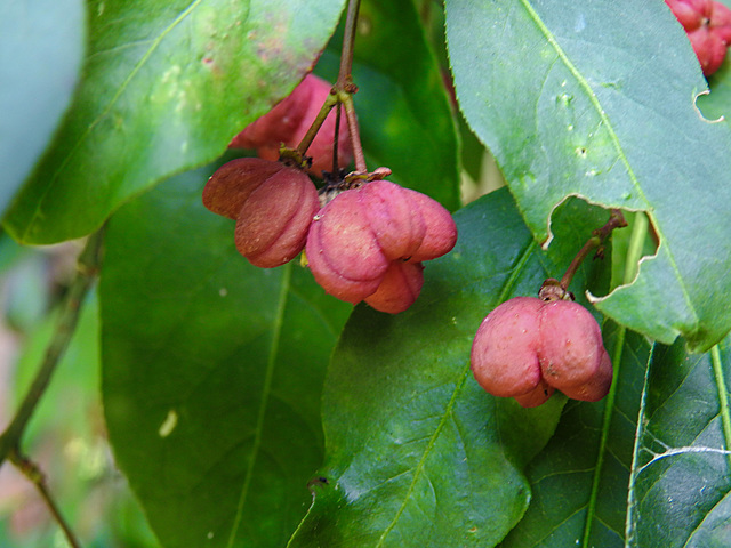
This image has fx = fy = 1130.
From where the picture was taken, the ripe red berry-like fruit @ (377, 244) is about 0.103 m away.
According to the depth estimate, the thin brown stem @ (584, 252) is 0.114 m from the camera.
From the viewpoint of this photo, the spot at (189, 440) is 0.146 m away.
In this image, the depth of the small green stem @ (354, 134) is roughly 0.108 m.
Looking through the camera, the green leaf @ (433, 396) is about 0.115 m away.
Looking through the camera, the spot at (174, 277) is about 0.147 m away.
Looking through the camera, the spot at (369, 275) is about 0.103 m away.
